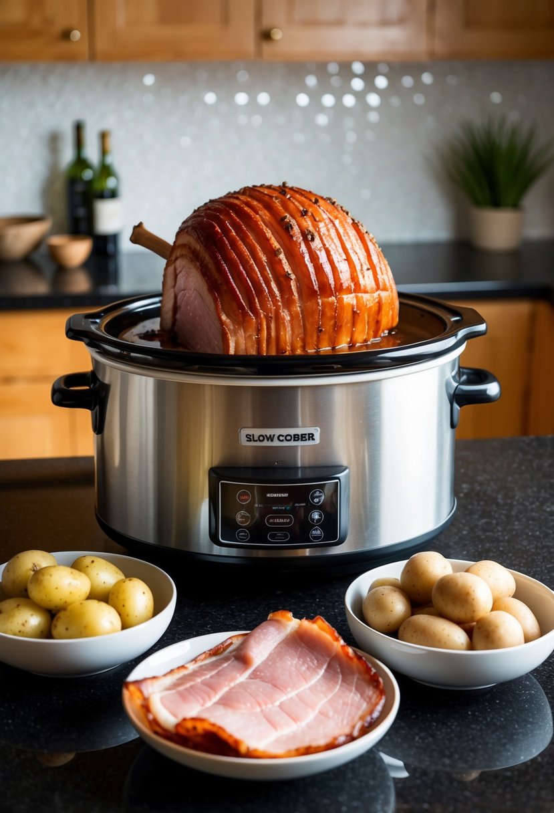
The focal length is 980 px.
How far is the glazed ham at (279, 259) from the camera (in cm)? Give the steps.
Edge pixels: (162, 281), (395, 281)
Real span ≈ 25.6 cm
Span in pixels = 395 − 162 = 233 px
Distance = focal length × real span / span in pixels = 980 × 25.6 / 233 = 107.7 cm
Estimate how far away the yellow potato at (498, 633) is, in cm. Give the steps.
Edge pixels: (472, 634), (524, 634)
Real span ≈ 4.2 cm
Span in pixels = 524 − 472 = 52 px
Distance = focal length × real span / span in pixels = 980 × 4.2 / 52 = 79.2 cm
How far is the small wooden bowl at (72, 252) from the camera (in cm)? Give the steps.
Edge pixels: (46, 245), (92, 245)
Real span ≈ 12.7 cm
Span in pixels = 92 − 46 = 46 px
Distance = focal length × real span / span in pixels = 980 × 12.7 / 46 = 270.6 cm
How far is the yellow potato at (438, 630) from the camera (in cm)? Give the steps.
Edge pixels: (398, 630), (470, 642)
Real span ≈ 6.0 cm
Span in pixels = √((470 − 398)² + (642 − 630)²) = 73 px
Distance = focal length × real span / span in pixels = 980 × 6.0 / 73 = 80.5 cm
